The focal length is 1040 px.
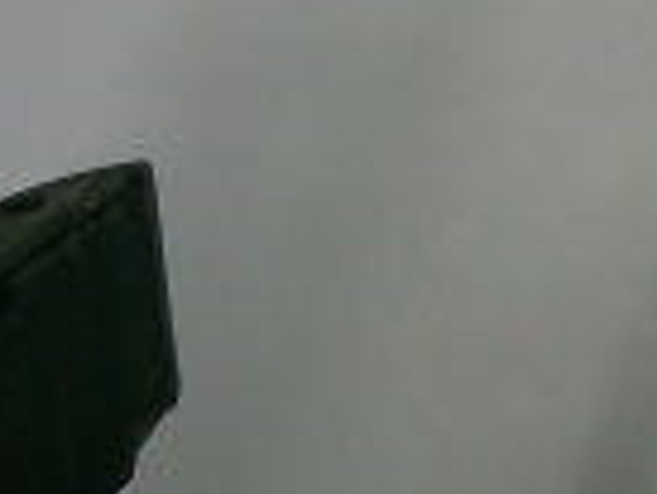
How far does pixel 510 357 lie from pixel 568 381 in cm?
1.2

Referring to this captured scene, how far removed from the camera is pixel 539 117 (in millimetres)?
212

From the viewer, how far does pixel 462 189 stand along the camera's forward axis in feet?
0.691

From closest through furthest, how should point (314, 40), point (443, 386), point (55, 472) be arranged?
point (55, 472) < point (443, 386) < point (314, 40)

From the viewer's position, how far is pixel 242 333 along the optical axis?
21.1 cm

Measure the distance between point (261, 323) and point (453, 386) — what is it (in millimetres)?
39

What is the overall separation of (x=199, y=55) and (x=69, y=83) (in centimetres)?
2.7

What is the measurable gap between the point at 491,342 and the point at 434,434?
0.020 metres

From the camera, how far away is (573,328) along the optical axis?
199mm

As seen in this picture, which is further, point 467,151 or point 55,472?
point 467,151

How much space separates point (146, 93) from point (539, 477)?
0.112 meters

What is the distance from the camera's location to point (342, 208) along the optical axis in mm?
214

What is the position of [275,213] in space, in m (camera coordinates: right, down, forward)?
(-0.009, -0.007, 0.216)

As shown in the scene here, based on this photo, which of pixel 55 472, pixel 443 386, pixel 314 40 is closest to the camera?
pixel 55 472

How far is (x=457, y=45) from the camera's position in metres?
0.220

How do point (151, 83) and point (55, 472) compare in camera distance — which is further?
point (151, 83)

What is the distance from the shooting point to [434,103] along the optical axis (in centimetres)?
21.7

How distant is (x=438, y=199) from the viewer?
0.692 feet

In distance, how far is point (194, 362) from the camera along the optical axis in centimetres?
21.1

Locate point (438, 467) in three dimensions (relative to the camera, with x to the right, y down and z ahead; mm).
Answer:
(21, 41, 197)

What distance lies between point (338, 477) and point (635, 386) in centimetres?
5.8

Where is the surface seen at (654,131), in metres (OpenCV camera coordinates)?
(0.067, -0.024, 0.207)
